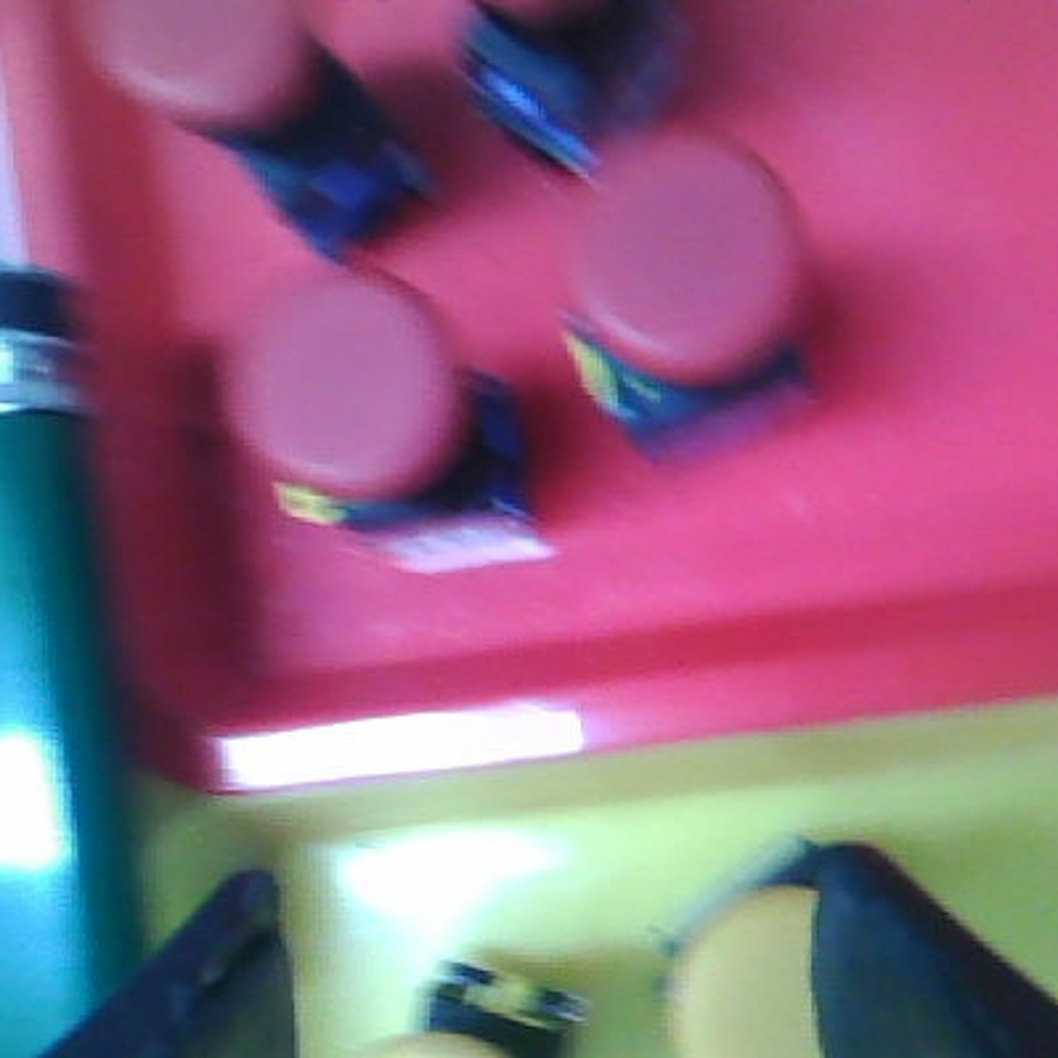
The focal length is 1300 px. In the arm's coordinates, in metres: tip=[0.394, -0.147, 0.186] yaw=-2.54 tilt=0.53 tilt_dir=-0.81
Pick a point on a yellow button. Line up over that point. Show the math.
Yellow button: at (743, 1019)
Where the gripper would land: (641, 877)
Error right in the image ~ 0.019 m
Error up in the image ~ -0.019 m
Image right, in the arm's axes = (cos(yaw), sin(yaw)) = (cos(-2.54), sin(-2.54)) = (-0.824, -0.566)
Image up, in the arm's axes = (-sin(yaw), cos(yaw)) = (0.566, -0.824)
Move = error right * image right + error up * image up = 0.019 * (-0.824, -0.566) + (-0.019) * (0.566, -0.824) = (-0.026, 0.005) m
New position = tip + move = (0.394, -0.147) + (-0.026, 0.005) = (0.368, -0.142) m
Length of the move = sqrt((-0.026)**2 + 0.005**2) = 0.026 m
Lined up to begin with (within 0.02 m)? 0.026 >= 0.02, so no
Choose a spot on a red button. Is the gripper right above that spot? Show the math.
Red button: at (343, 377)
Where the gripper would land: (641, 877)
Error right in the image ~ -0.042 m
Error up in the image ~ 0.085 m
Image right, in the arm's axes = (cos(yaw), sin(yaw)) = (cos(-2.54), sin(-2.54)) = (-0.824, -0.566)
Image up, in the arm's axes = (-sin(yaw), cos(yaw)) = (0.566, -0.824)
Move = error right * image right + error up * image up = -0.042 * (-0.824, -0.566) + 0.085 * (0.566, -0.824) = (0.083, -0.046) m
New position = tip + move = (0.394, -0.147) + (0.083, -0.046) = (0.477, -0.193) m
Length of the move = sqrt(0.083**2 + (-0.046)**2) = 0.095 m
Lined up (within 0.02 m)? 0.095 >= 0.02, so no
